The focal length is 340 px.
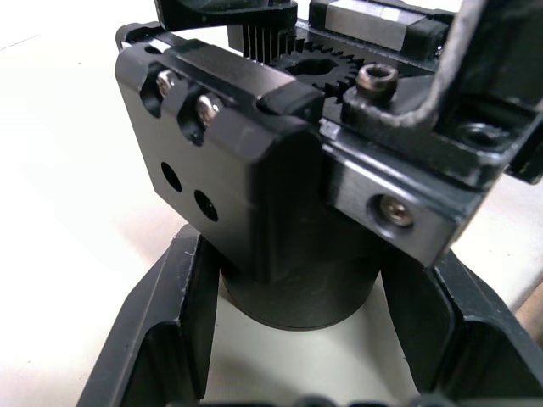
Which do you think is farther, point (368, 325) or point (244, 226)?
point (368, 325)

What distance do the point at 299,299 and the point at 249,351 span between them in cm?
2.3

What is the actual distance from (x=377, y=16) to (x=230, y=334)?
0.265ft

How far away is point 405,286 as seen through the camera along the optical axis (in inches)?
2.87

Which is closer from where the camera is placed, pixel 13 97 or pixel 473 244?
pixel 473 244

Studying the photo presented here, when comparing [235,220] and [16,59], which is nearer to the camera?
[235,220]

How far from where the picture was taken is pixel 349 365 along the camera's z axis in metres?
0.081

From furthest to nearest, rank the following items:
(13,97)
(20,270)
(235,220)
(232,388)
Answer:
1. (13,97)
2. (20,270)
3. (232,388)
4. (235,220)

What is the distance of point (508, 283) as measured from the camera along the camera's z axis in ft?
0.314

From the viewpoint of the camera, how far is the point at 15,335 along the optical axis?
0.281 feet

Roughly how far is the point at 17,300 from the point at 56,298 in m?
0.011

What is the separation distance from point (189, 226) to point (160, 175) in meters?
0.018

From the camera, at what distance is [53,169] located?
0.422 feet

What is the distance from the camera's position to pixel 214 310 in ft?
0.254

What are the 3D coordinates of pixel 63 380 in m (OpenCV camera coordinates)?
(-0.050, 0.043, 0.078)

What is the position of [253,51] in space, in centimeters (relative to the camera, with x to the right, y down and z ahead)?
(-0.4, -3.3, 7.4)

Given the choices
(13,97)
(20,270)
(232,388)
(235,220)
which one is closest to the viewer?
(235,220)

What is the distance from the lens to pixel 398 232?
48 mm

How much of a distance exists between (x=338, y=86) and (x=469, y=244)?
7.8cm

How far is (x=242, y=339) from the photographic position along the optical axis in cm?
8.6

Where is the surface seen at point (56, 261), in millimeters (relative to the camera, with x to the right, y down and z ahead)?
(-65, 18, 100)

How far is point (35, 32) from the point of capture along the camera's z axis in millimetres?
225
